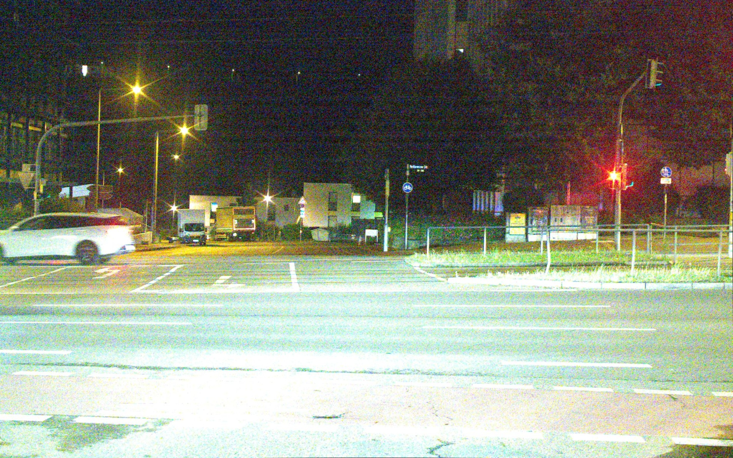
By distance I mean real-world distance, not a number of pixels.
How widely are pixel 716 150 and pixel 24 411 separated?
50540 mm

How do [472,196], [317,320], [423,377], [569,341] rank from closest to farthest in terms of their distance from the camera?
1. [423,377]
2. [569,341]
3. [317,320]
4. [472,196]

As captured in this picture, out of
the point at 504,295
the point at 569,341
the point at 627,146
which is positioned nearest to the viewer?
the point at 569,341

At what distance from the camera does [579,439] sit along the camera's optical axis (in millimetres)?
9228

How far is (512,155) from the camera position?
176ft

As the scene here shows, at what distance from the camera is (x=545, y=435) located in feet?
30.4

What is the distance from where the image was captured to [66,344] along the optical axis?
1466 centimetres

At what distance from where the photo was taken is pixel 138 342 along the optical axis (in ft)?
49.0

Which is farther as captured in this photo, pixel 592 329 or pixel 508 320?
pixel 508 320

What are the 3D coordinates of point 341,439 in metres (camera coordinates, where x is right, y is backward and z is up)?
(-0.16, -8.96, -1.46)

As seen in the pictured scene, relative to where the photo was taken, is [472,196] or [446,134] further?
[472,196]

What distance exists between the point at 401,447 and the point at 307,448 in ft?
2.09

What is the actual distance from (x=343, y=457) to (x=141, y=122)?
4499cm

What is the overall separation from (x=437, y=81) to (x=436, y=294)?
3697cm

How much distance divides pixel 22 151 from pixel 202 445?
6115 centimetres

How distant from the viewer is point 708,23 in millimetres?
52653

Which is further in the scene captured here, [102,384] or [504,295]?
[504,295]

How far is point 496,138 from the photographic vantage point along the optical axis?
2112 inches

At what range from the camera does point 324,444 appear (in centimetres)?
874

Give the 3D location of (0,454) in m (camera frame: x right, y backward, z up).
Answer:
(-2.26, -8.12, -1.42)

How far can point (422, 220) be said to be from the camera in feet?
196

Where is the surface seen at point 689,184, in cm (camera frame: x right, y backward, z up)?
(1542, -6206, 188)

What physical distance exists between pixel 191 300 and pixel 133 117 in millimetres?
31836
